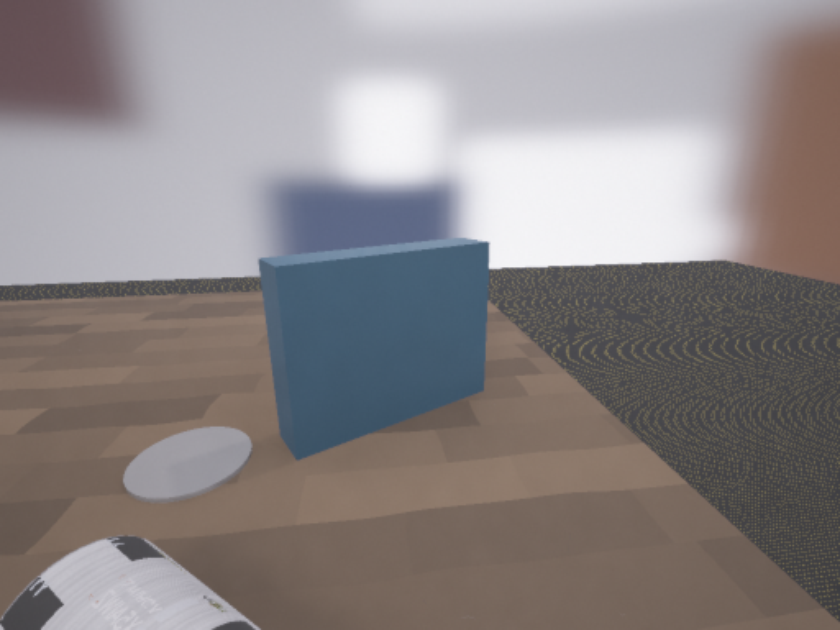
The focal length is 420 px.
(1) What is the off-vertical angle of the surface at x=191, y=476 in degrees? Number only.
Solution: 90
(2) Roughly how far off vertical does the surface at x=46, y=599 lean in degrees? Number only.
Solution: 68
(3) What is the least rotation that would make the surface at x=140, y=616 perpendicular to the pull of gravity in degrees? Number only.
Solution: 4
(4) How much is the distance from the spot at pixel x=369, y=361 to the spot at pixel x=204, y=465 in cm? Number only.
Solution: 15
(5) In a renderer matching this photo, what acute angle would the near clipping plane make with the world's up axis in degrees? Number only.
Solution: 17
